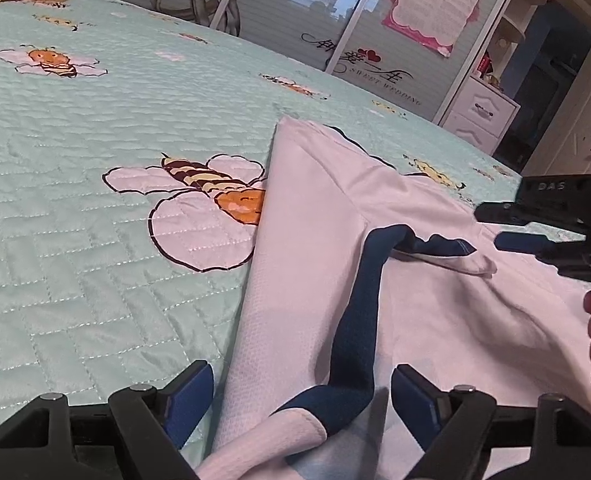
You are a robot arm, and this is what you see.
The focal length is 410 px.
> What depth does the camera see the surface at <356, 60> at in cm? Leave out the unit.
204.5
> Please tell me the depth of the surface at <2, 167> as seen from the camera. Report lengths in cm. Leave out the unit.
18.6
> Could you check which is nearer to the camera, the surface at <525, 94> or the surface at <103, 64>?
surface at <103, 64>
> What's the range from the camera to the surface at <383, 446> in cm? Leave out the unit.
14.0
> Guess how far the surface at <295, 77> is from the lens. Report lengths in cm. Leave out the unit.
89.4
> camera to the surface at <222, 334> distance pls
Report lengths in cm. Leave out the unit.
16.0
